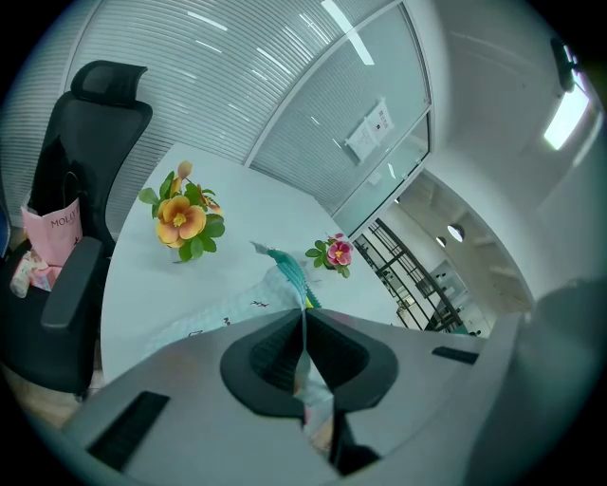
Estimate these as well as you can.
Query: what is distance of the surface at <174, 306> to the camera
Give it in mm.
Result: 154 mm
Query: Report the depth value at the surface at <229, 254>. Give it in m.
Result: 0.285 m
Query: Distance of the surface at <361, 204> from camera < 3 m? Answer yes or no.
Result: Yes
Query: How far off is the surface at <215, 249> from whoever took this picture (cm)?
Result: 18.4 cm
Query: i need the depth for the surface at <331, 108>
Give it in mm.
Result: 683 mm
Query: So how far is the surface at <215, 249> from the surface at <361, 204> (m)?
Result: 1.982 m
